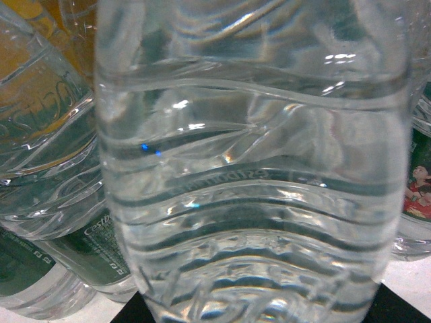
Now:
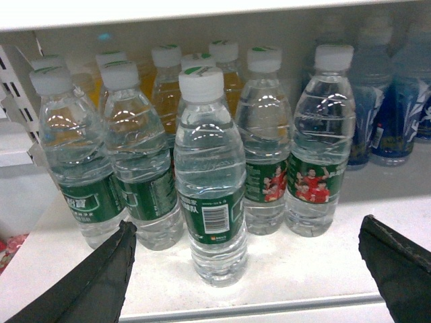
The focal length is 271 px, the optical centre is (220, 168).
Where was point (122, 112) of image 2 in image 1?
out of view
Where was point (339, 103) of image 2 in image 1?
out of view
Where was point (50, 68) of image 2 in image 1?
out of view
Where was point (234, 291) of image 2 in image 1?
out of view
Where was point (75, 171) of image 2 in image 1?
out of view
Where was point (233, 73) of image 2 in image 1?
out of view
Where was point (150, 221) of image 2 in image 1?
[113, 284]
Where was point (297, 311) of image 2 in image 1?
out of view
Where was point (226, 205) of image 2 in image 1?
out of view
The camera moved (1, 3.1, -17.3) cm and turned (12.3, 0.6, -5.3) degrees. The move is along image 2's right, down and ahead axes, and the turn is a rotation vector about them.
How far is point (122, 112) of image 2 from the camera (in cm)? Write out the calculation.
In image 1: out of view, so can't triangulate
Depth by eye ≈ 24.8 cm
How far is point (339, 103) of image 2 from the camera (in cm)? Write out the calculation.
In image 1: out of view, so can't triangulate
Depth by eye ≈ 25.8 cm
